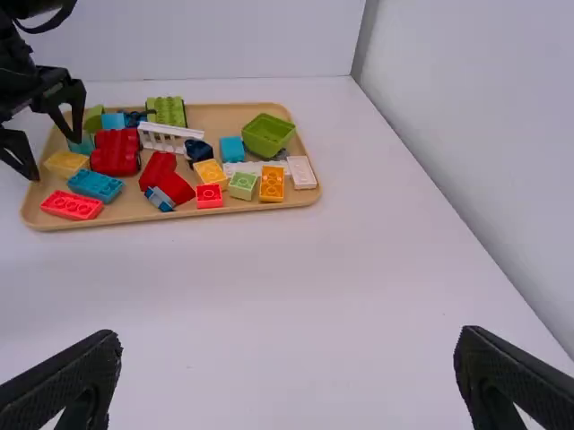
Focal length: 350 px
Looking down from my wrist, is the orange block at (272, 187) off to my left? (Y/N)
Y
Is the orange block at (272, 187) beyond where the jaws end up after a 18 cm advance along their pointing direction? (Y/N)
Y
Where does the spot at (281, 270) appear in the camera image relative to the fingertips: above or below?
above
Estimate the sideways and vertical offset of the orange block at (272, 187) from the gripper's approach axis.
left 2.4 cm and down 9.6 cm
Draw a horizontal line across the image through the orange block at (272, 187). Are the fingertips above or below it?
below
